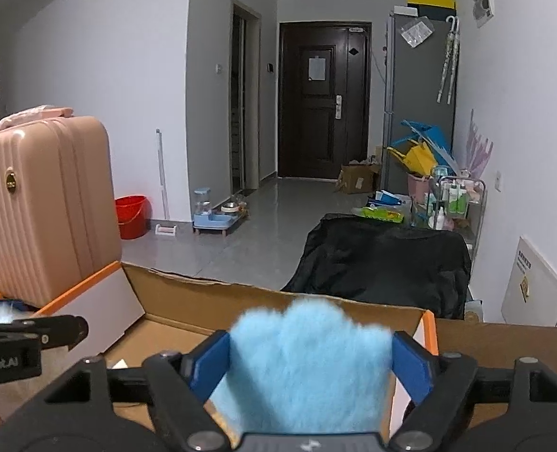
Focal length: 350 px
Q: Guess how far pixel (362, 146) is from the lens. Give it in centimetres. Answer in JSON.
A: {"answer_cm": 440}
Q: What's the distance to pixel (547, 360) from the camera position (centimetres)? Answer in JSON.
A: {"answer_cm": 27}
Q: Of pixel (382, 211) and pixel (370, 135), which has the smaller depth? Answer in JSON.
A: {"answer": "pixel (382, 211)"}
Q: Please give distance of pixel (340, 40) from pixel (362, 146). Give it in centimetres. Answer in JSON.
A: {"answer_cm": 144}
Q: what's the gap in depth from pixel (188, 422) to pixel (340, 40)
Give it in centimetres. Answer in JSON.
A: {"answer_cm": 394}
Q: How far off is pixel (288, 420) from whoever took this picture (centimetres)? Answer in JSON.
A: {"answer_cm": 11}
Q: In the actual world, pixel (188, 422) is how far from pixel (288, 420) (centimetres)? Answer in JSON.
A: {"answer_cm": 6}
